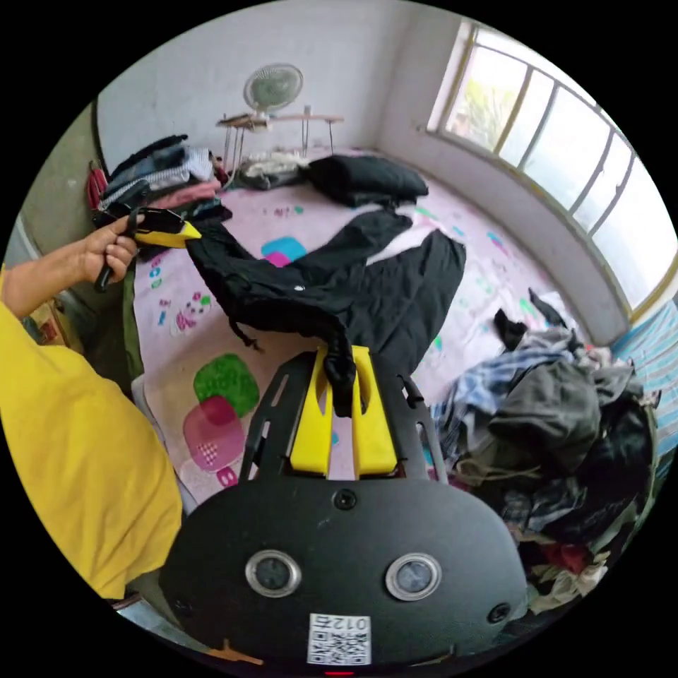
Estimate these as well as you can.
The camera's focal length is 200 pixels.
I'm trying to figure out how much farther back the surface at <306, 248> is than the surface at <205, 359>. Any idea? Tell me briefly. 0.163 m, approximately.
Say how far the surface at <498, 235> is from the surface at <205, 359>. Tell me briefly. Roughly 1.349 m in a straight line.
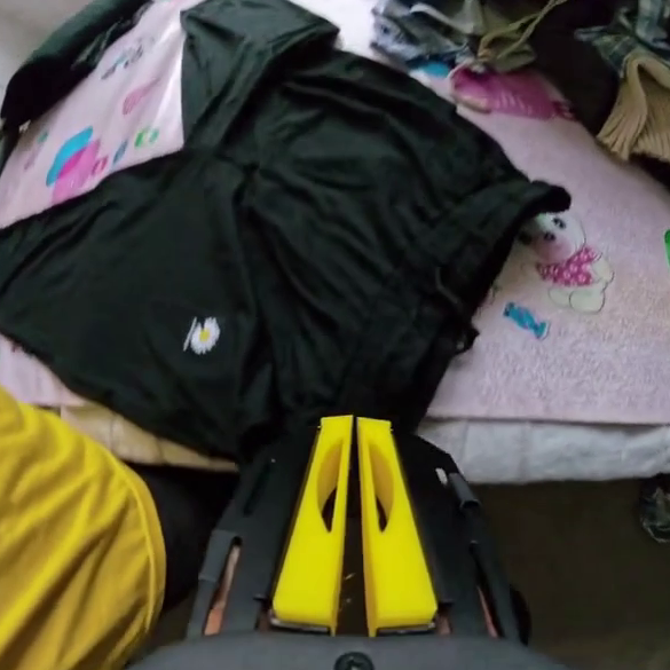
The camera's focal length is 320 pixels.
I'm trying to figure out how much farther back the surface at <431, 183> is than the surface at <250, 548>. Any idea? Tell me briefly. 0.182 m, approximately.
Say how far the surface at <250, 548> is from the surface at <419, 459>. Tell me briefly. Roughly 0.055 m in a straight line.
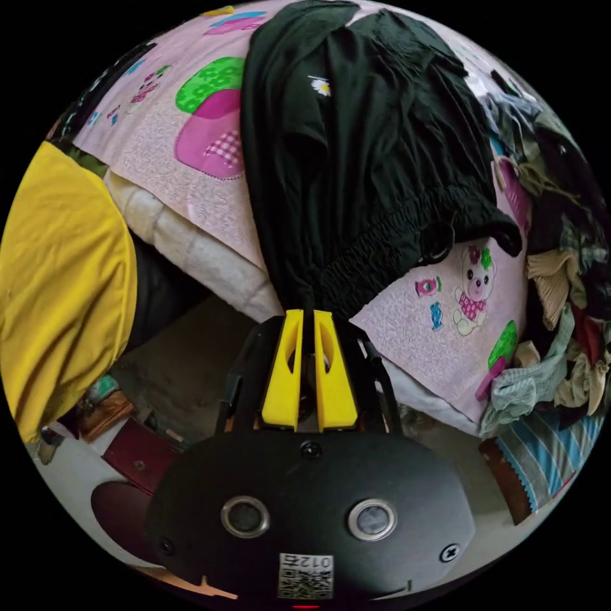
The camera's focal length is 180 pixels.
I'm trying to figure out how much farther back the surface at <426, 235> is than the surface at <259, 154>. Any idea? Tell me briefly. 0.027 m, approximately.
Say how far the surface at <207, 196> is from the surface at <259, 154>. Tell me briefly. Roughly 0.058 m in a straight line.
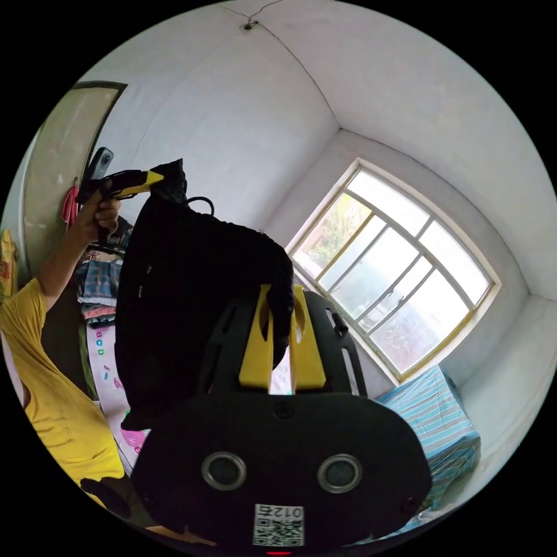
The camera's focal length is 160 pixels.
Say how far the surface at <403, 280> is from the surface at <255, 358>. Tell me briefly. Roughly 2.117 m in a straight line.
